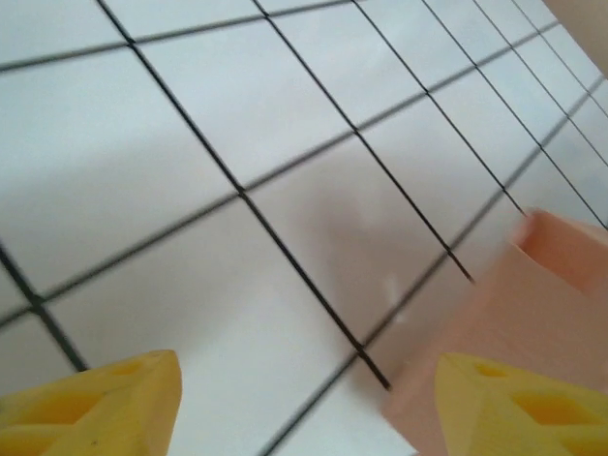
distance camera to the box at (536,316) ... 14 cm.
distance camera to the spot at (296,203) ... 21 cm.
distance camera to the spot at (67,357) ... 14 cm.
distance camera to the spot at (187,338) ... 16 cm.
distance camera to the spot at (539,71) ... 44 cm.
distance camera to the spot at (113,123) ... 18 cm.
